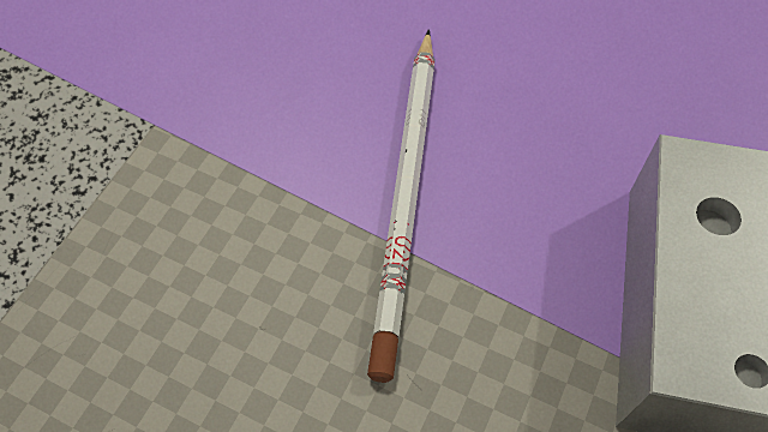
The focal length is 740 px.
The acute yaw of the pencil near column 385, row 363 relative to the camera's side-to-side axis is 82 deg.
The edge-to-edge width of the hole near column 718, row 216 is 1.2 cm.
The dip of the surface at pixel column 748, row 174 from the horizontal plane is 0 deg.
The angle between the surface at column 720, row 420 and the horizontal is 90 deg.
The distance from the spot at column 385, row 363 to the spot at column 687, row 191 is 10.0 cm.
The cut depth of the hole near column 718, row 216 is 0.7 cm.
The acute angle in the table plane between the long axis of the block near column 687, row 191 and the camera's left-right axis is 78 deg.
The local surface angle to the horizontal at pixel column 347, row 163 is 0 deg.
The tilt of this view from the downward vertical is 30 deg.
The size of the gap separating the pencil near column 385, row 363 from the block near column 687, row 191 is 6.6 cm.
